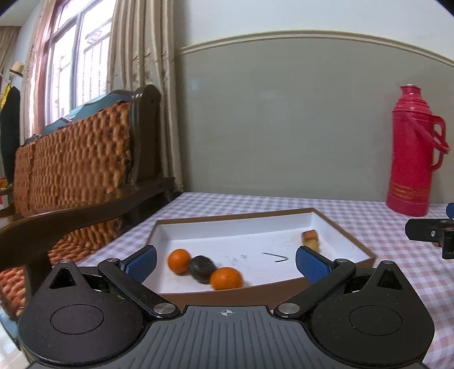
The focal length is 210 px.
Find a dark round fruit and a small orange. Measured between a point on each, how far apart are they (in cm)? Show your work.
Dark round fruit: pixel (202, 267), depth ≈ 28.0 cm
Small orange: pixel (224, 278), depth ≈ 24.6 cm
Offset in the image plane ≈ 3.1 cm
Depth offset = 28.0 − 24.6 = 3.4 cm
Total distance = √(offset in the image plane² + depth offset²) = √(3.1² + 3.4²) = 4.6 cm
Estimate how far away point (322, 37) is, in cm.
49.6
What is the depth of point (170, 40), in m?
0.611
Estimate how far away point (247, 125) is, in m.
0.671
